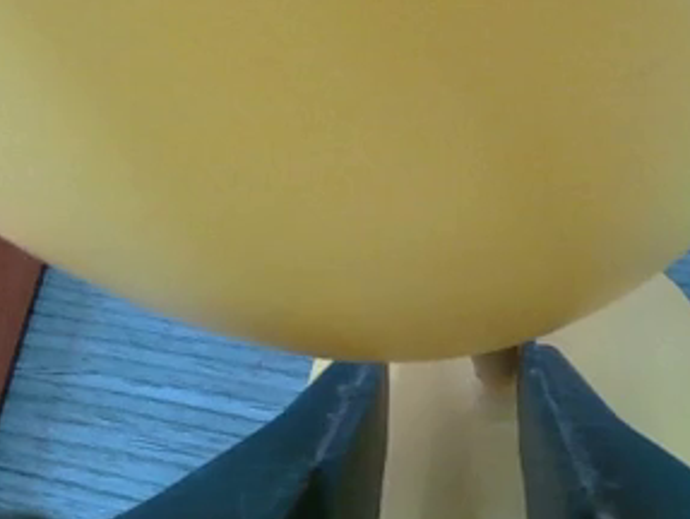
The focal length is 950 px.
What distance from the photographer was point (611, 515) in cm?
7.7

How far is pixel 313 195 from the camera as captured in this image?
0.066 meters

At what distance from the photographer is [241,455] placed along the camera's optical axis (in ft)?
0.327

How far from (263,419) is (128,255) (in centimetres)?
10.9

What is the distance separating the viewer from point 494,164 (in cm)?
6.4

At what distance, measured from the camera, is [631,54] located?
5.7cm

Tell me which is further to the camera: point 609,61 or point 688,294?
point 688,294

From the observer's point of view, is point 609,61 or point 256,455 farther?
point 256,455

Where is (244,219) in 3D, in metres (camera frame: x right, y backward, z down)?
(-0.007, -0.068, -0.003)

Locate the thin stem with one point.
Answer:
(491,364)

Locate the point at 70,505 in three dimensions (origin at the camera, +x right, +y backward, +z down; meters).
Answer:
(-0.049, -0.179, 0.045)

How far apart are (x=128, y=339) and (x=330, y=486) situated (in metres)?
0.111

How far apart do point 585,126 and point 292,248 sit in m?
0.023

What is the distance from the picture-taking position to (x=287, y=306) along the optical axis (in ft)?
0.258

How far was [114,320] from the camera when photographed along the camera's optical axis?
197mm

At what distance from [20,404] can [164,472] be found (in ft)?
0.115

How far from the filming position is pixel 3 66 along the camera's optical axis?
0.056m

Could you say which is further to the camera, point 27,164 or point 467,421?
point 467,421
